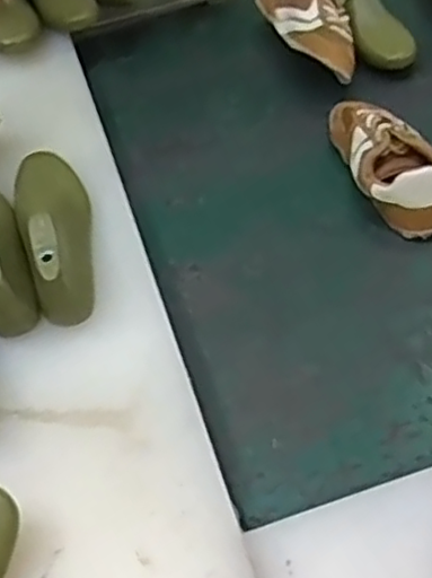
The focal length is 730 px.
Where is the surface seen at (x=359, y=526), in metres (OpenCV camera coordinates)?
(0.112, 0.186, 0.566)

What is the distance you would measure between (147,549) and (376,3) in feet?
2.668

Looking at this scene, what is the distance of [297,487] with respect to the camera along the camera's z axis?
65.0 centimetres

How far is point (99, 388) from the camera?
2.274 ft

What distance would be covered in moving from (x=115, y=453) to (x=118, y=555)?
88mm

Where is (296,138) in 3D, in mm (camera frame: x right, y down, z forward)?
(104, -195, 948)

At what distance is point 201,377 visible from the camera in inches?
28.95

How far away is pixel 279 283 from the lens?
78.7 centimetres

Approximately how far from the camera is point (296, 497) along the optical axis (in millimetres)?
644

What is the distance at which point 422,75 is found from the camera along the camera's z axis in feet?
3.401

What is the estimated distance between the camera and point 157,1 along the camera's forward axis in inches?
43.88

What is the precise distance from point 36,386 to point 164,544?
209 millimetres

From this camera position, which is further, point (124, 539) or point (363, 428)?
point (363, 428)

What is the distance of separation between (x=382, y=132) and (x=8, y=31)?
562mm

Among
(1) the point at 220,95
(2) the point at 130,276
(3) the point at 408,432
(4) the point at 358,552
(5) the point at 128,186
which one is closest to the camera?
(4) the point at 358,552

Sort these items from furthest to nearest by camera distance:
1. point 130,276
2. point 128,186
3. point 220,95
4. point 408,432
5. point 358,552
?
point 220,95, point 128,186, point 130,276, point 408,432, point 358,552

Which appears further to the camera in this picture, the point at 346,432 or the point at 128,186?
the point at 128,186

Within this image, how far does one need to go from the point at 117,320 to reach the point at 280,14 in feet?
1.801

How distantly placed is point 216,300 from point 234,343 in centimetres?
6.0

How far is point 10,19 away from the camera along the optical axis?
3.500ft

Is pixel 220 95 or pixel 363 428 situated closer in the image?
pixel 363 428

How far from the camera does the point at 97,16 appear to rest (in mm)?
1100

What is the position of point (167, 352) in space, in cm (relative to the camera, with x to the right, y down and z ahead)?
(-4.8, 6.3, 71.5)
